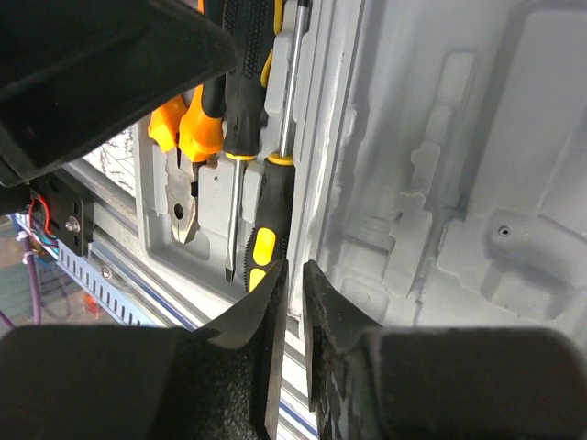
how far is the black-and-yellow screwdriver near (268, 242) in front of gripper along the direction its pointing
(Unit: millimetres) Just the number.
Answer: 23
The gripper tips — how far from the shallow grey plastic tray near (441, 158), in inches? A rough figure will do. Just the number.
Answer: 3
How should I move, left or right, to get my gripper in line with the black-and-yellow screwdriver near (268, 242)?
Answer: left
